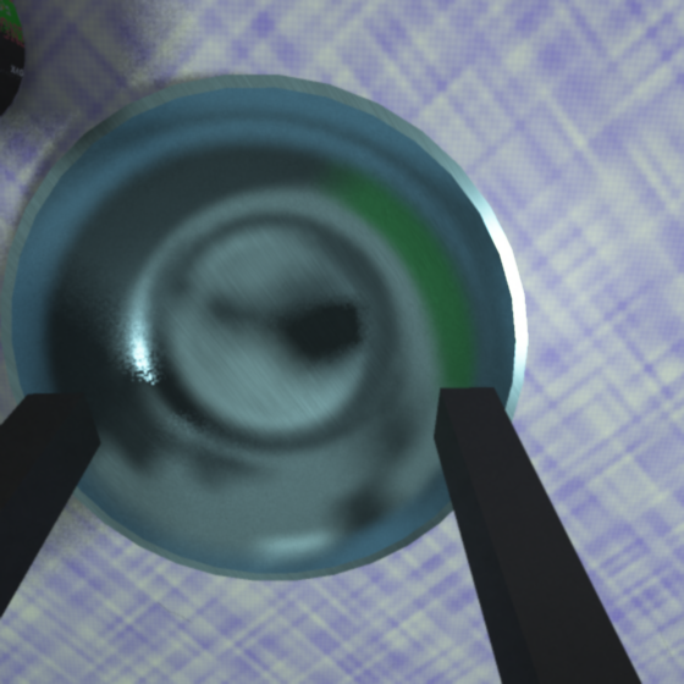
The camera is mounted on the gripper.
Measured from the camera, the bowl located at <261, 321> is 167 millimetres away.
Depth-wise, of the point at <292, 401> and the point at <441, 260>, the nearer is the point at <441, 260>.
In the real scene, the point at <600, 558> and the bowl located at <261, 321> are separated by 165 millimetres, point to point.
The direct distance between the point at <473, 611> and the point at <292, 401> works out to 120 millimetres.
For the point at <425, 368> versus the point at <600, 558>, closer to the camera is the point at <425, 368>.
